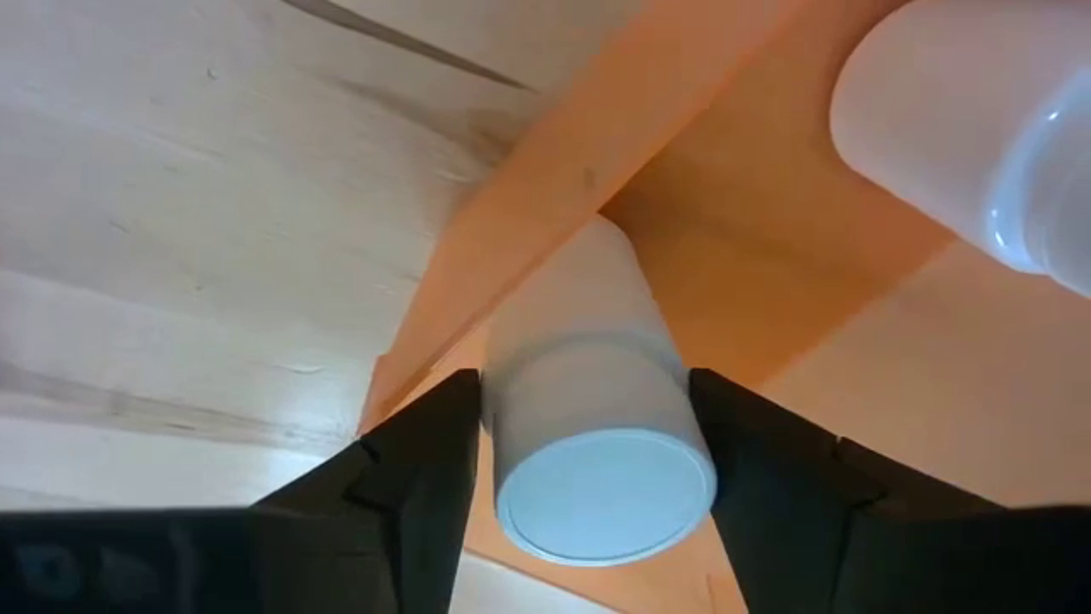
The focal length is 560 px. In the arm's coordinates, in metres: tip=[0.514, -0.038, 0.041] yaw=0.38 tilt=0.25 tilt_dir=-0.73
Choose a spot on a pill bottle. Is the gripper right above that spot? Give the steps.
Pill bottle: pixel (587, 446)
Spot straight below the gripper: (593, 397)
Gap right in the image ~ -0.006 m
Gap up in the image ~ 0.013 m (as if seen from straight overhead; perspective puts the point's pixel below the landing spot)
Image right, in the arm's axes = (cos(yaw), sin(yaw)) = (cos(0.38), sin(0.38)) = (0.929, 0.371)
Image up, in the arm's axes = (-sin(yaw), cos(yaw)) = (-0.371, 0.929)
Move = gap right * image right + gap up * image up = -0.006 * (0.929, 0.371) + 0.013 * (-0.371, 0.929) = (-0.010, 0.010) m
New position = tip + move = (0.514, -0.038) + (-0.010, 0.010) = (0.504, -0.028) m
Length of the move = sqrt((-0.010)**2 + 0.010**2) = 0.014 m
Lined up (within 0.02 m)? 0.014 < 0.02, so yes
